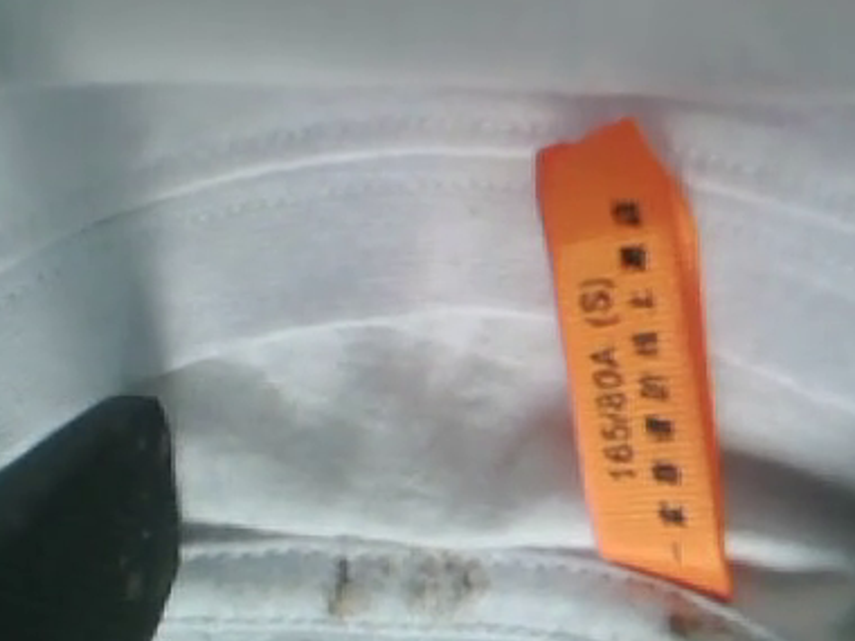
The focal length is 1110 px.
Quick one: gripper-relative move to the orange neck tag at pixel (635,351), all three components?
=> Right 0.3 inches, up 0.7 inches and back 0.3 inches
